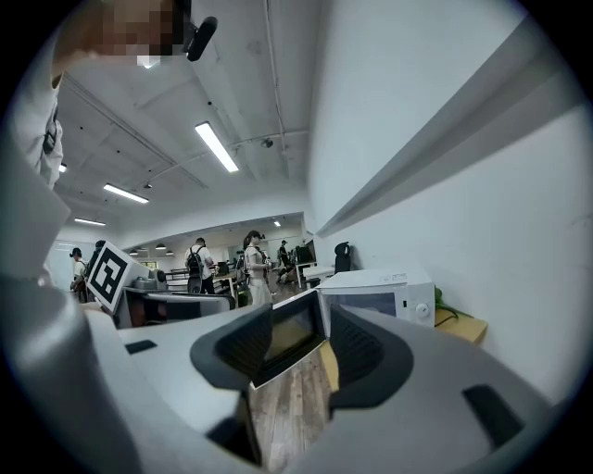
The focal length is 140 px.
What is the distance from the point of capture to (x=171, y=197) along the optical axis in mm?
3349

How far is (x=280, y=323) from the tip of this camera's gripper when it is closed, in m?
0.42

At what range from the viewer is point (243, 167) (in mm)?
3017

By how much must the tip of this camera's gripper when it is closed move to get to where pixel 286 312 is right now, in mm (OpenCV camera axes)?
(-37, 216, 354)

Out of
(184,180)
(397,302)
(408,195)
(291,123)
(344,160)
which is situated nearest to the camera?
(397,302)

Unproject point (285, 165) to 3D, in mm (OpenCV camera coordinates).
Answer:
(-328, -1752, 3189)

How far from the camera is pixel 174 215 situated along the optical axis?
3.37 metres

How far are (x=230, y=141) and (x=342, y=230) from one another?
2483 mm

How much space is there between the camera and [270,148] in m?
2.54

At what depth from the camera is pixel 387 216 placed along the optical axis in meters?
0.89

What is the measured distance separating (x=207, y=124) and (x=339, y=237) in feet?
8.11

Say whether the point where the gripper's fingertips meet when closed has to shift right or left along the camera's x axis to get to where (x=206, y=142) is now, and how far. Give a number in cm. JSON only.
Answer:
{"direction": "left", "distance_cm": 137.5}

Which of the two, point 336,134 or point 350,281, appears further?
point 336,134

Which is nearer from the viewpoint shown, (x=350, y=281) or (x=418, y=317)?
(x=418, y=317)

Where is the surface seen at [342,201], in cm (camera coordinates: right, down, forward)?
(42.0, -34.8, 131.1)

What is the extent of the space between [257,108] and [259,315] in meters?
2.53

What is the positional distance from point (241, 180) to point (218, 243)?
250.0 centimetres

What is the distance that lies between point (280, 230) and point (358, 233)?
3764 mm

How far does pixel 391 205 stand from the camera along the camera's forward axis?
82.9cm

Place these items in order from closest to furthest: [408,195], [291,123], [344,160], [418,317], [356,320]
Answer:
[356,320] → [418,317] → [408,195] → [344,160] → [291,123]

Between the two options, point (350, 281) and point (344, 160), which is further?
point (344, 160)

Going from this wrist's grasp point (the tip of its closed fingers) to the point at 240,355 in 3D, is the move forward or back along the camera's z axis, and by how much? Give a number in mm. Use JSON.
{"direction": "back", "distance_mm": 49}

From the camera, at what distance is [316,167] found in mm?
2153

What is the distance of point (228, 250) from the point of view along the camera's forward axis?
4.67 meters

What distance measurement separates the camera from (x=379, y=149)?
1.968 ft

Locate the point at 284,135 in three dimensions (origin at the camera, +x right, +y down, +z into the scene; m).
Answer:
(-0.255, -1.799, 2.160)

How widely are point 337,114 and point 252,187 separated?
10.287 ft
